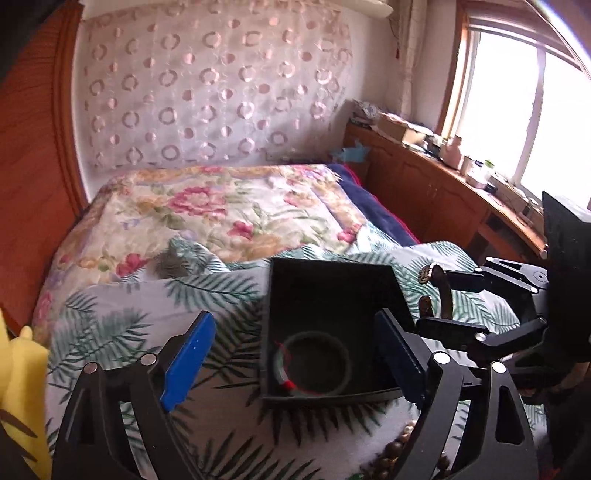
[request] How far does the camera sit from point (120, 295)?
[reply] 207 mm.
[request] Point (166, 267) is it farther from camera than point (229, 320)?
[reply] Yes.
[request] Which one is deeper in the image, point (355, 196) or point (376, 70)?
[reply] Point (376, 70).
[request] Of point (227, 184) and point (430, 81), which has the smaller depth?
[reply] Point (227, 184).
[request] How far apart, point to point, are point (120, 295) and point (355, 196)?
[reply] 1101 mm.
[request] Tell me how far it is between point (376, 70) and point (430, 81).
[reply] 538 mm.
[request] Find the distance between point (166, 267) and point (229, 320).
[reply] 468 mm.
